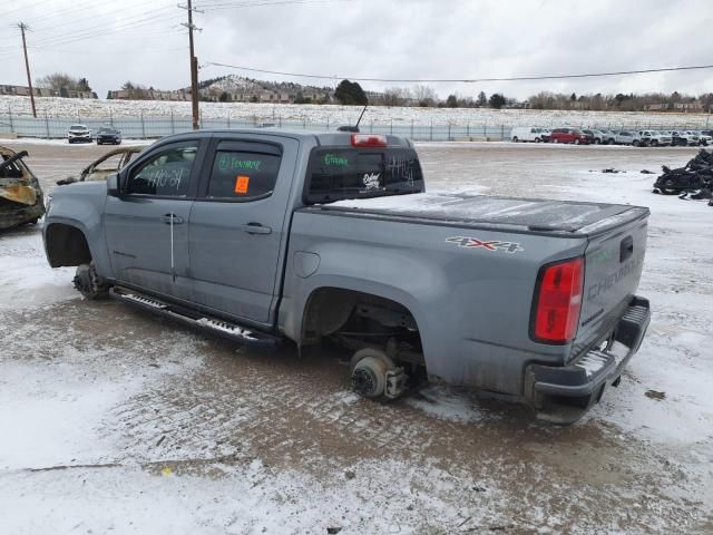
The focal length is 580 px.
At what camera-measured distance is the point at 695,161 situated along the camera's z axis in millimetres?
17656

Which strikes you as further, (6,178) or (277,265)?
(6,178)

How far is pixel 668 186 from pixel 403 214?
1542 cm

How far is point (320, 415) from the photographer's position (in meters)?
3.84

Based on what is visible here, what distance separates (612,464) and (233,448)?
7.16ft

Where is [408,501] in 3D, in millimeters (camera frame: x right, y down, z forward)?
(264, 1191, 2977)

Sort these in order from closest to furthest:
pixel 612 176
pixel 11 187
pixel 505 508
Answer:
pixel 505 508 → pixel 11 187 → pixel 612 176

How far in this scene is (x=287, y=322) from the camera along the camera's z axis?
13.5 ft

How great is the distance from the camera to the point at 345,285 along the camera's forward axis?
3713mm

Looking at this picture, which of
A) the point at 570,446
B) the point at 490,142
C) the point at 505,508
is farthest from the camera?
the point at 490,142

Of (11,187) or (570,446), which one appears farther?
(11,187)

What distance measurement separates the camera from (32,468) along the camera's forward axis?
3186 mm

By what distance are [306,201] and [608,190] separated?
16.0 meters

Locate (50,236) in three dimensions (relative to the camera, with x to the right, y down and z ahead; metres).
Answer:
(-3.25, -0.33, 6.20)

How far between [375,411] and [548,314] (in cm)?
144

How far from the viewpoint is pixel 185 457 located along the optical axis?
332 centimetres

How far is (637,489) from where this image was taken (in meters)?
3.09

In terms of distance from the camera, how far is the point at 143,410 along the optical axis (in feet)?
12.6

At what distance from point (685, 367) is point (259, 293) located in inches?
133

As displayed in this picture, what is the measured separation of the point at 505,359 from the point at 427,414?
92 centimetres

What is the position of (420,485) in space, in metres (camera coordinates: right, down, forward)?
(0.34, 1.16, 3.11)

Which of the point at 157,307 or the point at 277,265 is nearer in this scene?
the point at 277,265

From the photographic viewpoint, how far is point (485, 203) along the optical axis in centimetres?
450
